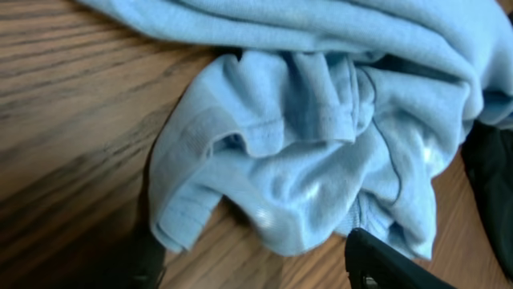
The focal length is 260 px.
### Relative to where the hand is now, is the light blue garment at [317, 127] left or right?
right

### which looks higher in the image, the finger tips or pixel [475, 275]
the finger tips

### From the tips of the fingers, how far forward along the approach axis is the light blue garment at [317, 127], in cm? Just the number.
3.2

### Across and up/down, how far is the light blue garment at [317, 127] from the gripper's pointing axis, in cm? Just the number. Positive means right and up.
[2.6, 3.0]

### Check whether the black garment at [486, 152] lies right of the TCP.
yes

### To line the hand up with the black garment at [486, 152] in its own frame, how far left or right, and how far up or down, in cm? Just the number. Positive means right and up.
[24.9, -5.8]

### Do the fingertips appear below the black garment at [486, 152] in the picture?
yes

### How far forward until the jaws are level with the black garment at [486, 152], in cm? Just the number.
17.7

